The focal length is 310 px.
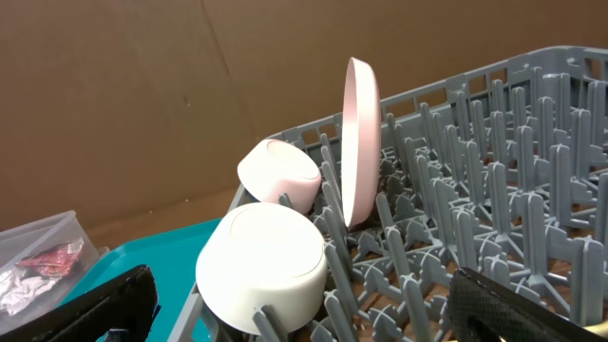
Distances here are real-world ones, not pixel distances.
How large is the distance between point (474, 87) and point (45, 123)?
2.741ft

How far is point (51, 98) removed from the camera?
61.2 cm

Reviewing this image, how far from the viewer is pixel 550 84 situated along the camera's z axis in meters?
0.452

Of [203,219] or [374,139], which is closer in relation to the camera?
[374,139]

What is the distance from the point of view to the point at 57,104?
0.618 meters

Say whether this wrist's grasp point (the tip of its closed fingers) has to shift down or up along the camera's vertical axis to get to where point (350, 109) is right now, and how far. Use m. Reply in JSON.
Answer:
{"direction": "up", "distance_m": 0.114}

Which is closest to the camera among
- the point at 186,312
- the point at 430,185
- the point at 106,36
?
the point at 186,312

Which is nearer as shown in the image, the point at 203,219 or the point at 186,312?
the point at 186,312

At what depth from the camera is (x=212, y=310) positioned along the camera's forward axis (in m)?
0.236

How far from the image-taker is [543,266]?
248 mm

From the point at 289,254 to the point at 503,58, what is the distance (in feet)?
1.726

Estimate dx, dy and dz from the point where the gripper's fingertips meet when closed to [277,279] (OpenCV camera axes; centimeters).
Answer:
(-1.7, 4.6, 13.1)

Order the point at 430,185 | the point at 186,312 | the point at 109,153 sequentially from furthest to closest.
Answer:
1. the point at 109,153
2. the point at 430,185
3. the point at 186,312

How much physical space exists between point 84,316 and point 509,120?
0.541m

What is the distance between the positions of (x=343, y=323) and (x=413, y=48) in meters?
0.478

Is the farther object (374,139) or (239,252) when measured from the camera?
(374,139)

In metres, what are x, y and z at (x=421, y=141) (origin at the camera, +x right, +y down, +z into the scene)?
(0.202, -0.048, 0.519)

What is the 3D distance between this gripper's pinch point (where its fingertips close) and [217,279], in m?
0.160

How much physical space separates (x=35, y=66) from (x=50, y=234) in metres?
0.335

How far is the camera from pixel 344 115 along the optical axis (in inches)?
16.76

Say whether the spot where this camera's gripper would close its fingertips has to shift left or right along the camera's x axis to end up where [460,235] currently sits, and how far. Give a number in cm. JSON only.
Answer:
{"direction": "right", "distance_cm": 12.4}

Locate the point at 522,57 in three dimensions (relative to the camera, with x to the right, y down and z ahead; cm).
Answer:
(34.3, -17.4, 47.4)

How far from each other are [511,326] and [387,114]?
478mm

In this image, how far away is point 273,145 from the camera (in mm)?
422

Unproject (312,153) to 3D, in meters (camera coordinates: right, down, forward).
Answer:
(0.020, -0.029, 0.558)

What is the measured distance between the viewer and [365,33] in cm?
52.5

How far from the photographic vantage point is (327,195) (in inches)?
13.62
